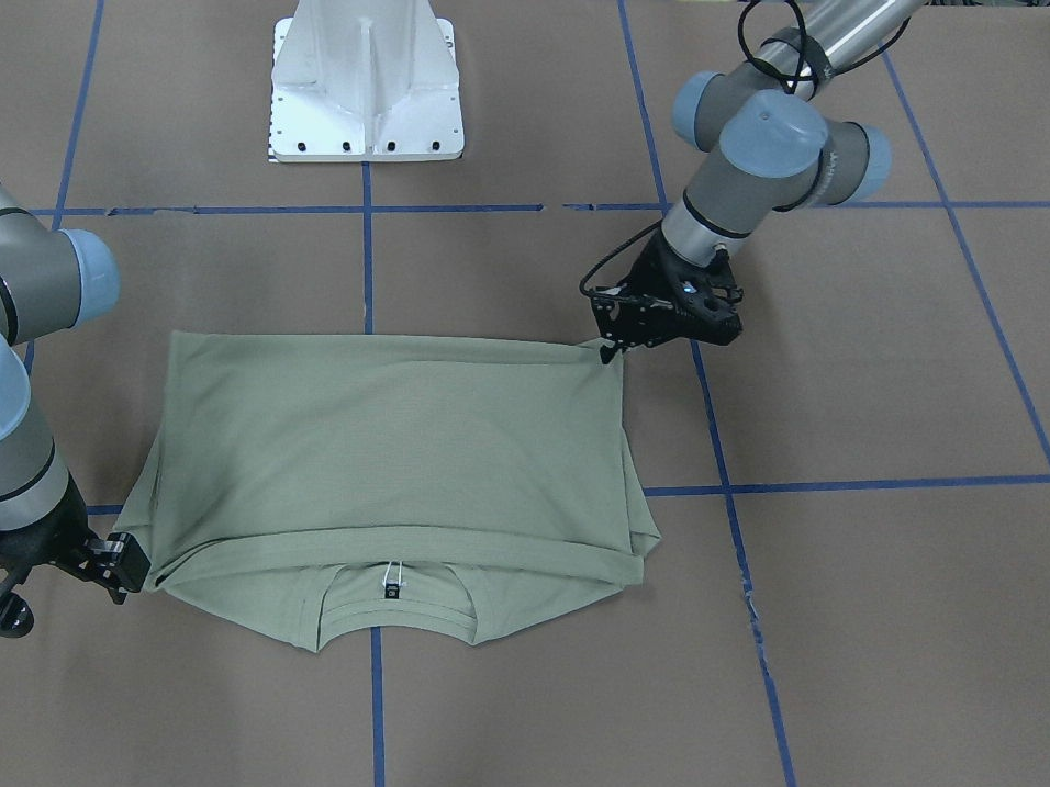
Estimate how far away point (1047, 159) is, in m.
1.10
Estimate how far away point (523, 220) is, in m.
1.01
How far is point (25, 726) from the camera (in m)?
0.73
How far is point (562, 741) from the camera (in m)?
0.74
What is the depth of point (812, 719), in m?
0.76
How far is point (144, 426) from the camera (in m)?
0.86
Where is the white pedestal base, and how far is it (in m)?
(353, 79), 0.976 m
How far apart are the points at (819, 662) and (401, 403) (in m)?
0.52
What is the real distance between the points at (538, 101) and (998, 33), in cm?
76.4
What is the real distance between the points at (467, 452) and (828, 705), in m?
0.45
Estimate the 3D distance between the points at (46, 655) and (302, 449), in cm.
32.4
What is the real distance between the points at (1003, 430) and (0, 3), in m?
1.48
